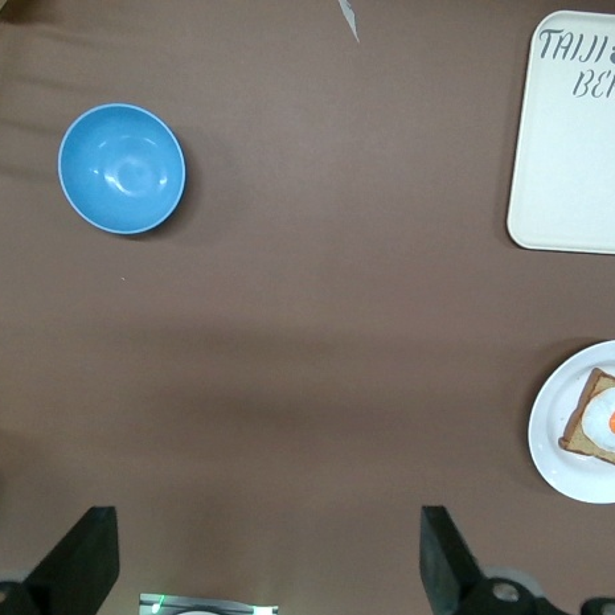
What would you say the width of the blue bowl is? Report lengths in inches. Just the number. 5.2
What is the distance between the camera and the blue bowl? Report lengths in inches. Just the number. 22.7
So how far is the blue bowl at (121, 159) from the white plate at (587, 479)? Report lengths in inches. Just the number. 27.9
